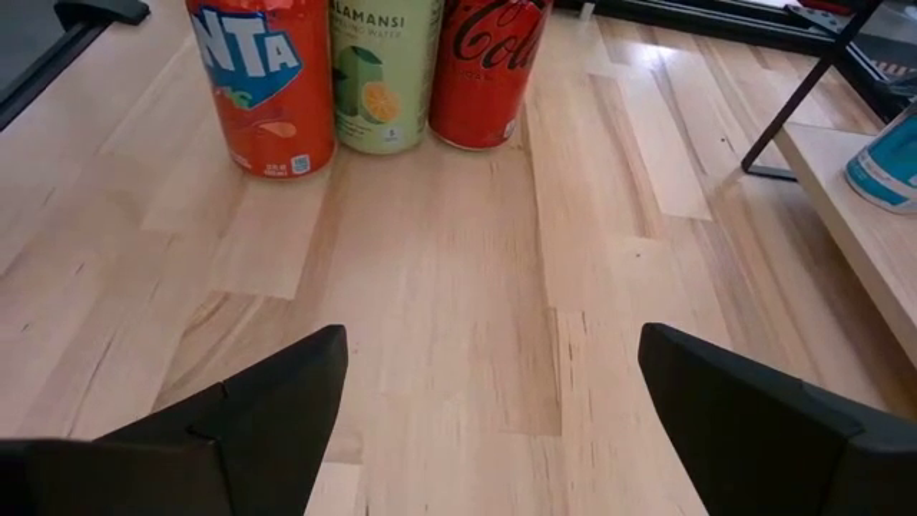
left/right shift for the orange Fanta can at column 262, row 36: Left 10.0 centimeters
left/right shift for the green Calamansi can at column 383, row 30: Left 4.9 centimeters
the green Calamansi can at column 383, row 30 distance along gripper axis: 17.8 centimeters
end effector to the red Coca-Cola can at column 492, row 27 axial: 19.8 centimeters
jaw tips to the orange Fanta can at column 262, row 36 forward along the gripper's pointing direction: 14.1 centimeters
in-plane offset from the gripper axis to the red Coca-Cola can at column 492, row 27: Right 1.0 centimeters, up 8.8 centimeters
